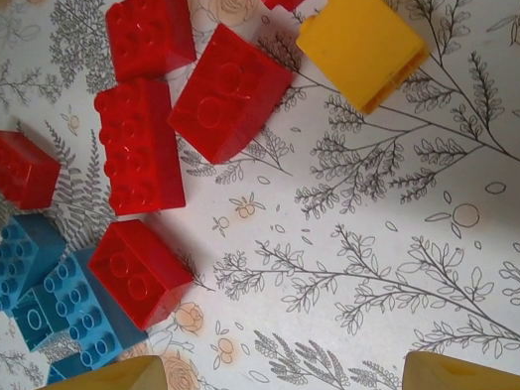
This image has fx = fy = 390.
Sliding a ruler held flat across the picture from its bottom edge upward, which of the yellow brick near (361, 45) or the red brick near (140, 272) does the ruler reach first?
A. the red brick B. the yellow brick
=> A
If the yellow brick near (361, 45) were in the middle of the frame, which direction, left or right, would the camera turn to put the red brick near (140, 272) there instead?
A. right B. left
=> B
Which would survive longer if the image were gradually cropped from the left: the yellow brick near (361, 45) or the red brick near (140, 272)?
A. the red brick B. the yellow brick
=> B
